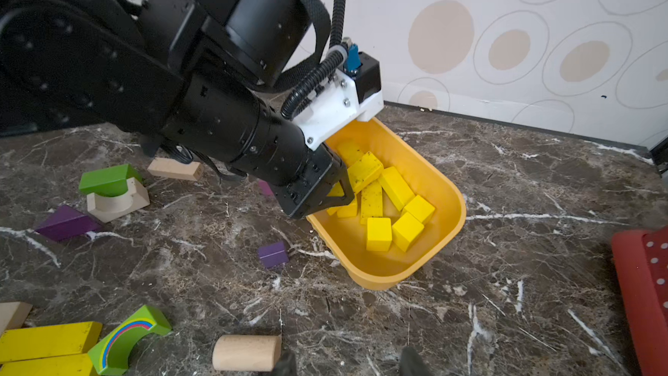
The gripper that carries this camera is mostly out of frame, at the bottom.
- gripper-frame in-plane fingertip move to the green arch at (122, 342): Left by 232mm and down by 137mm
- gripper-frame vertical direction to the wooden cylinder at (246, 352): Down
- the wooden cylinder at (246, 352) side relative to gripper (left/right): Left
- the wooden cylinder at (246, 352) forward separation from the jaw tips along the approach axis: 104mm
